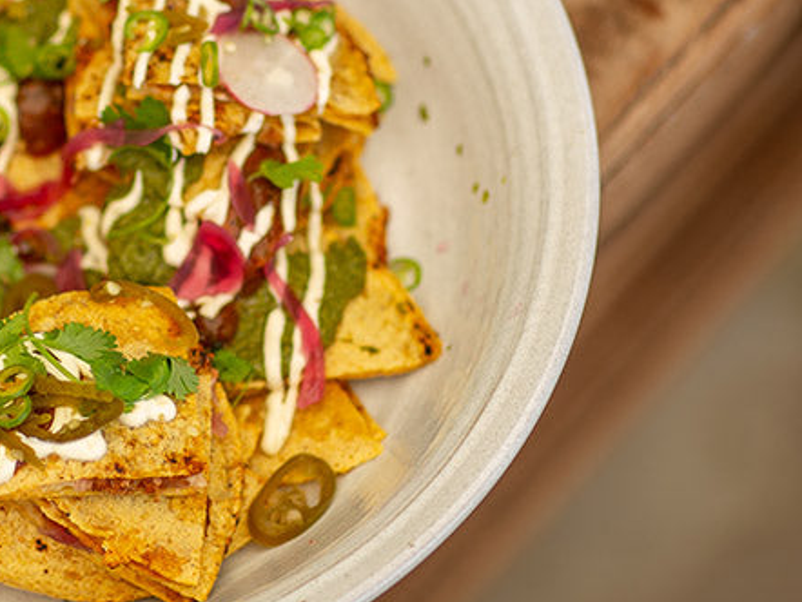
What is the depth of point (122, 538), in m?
0.68
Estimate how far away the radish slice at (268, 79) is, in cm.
71.8
